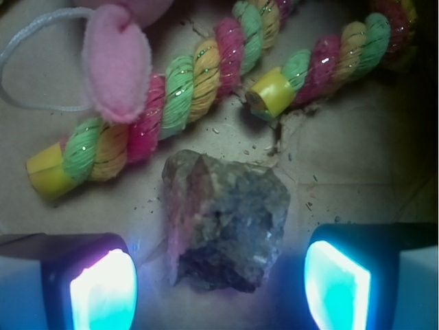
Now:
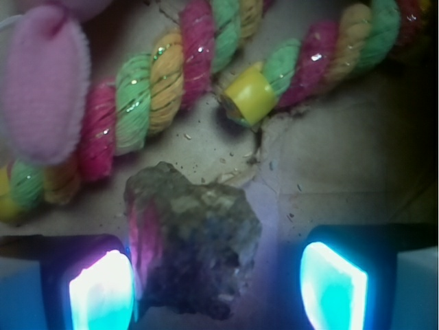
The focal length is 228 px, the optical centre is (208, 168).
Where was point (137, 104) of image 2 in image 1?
[183, 90]
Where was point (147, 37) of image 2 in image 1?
[183, 49]
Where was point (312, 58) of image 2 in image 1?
[322, 61]
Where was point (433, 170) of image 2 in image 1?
[432, 164]
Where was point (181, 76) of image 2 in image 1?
[218, 72]
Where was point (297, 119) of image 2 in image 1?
[309, 118]
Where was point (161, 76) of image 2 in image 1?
[204, 69]
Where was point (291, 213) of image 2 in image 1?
[310, 202]
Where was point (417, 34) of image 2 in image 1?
[404, 43]
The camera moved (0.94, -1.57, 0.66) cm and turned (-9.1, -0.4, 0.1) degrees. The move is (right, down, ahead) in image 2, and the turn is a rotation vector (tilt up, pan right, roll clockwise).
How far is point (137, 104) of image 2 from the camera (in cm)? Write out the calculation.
Same point in image 1: (183, 90)
Lens distortion: small
Corrected for the turn = (183, 90) rotated by (9.1, 0.4, -0.1) degrees = (183, 47)
Disparity in y = 47 − 104 = -57 px
Pixels from centre = 47 − 168 = -121 px
Depth = (focal length × move down − pixels from centre × move ahead) / disparity = (228 × (-1.57) − (-121) × 0.66) / (-57) = (-357.96 − (-79.86)) / (-57) = -278.1 / (-57) = 4.9 cm
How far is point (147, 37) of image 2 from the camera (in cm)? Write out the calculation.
Same point in image 1: (183, 49)
Lens distortion: small
Corrected for the turn = (183, 49) rotated by (9.1, 0.4, -0.1) degrees = (182, -2)
Disparity in y = -2 − 37 = -39 px
Pixels from centre = -2 − 168 = -170 px
Depth = (focal length × move down − pixels from centre × move ahead) / disparity = (228 × (-1.57) − (-170) × 0.66) / (-39) = (-357.96 − (-112.2)) / (-39) = -245.76 / (-39) = 6.3 cm
